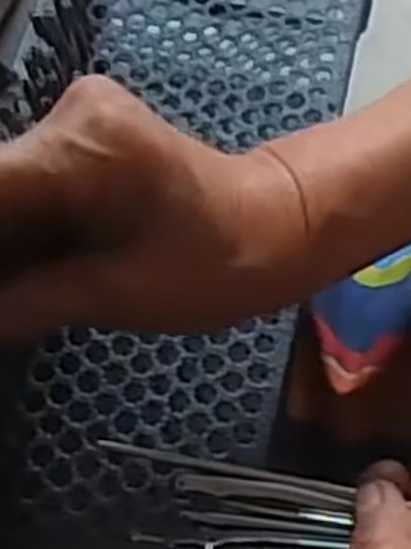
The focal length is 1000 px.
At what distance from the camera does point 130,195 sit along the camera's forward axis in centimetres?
26.6

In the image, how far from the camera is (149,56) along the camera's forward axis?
0.441 meters

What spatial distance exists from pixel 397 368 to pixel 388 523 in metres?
0.170

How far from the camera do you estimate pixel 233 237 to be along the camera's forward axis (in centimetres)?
28.5

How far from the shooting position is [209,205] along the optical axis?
28.1 centimetres

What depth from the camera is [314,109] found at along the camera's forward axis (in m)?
0.430

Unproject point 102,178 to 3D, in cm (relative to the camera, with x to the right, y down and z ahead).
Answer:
(-2.7, -2.6, 26.3)

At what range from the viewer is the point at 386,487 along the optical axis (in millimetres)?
312

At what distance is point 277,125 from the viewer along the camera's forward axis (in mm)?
429

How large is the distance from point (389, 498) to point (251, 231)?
9.2 cm

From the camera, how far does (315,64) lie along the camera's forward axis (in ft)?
1.453

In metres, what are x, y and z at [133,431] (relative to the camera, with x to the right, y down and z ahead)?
(-0.027, 0.058, 0.374)

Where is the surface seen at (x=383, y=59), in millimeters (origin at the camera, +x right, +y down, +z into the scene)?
(203, -246, 1125)

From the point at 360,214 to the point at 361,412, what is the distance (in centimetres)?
17.8

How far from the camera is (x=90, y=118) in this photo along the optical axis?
264 mm
